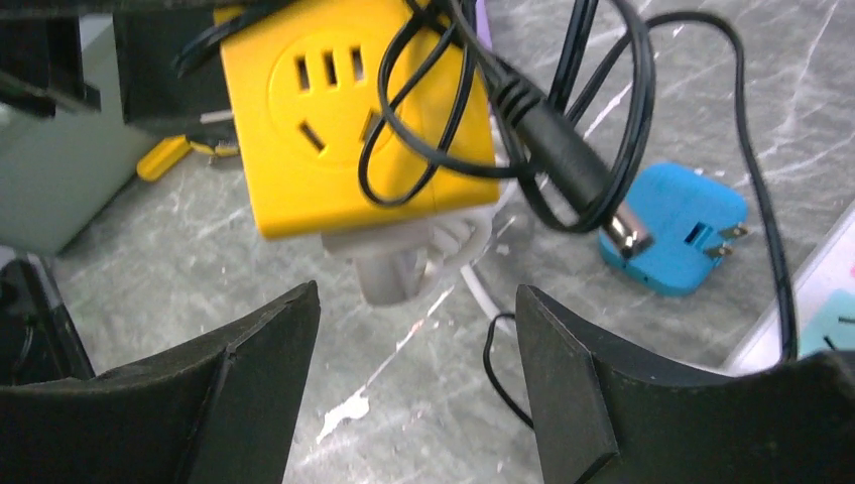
<question>With pixel x growing to the right, is the x of the yellow cube socket minus the x of the plug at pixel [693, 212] negative or positive?</question>
<answer>Negative</answer>
<question>If a right-to-left scan line sweeps across the photo, does it pass the gripper before or after the plug?</question>
<answer>After</answer>
<question>If the picture were flipped upside down, would the plug be above the yellow cube socket?</question>
<answer>Yes</answer>
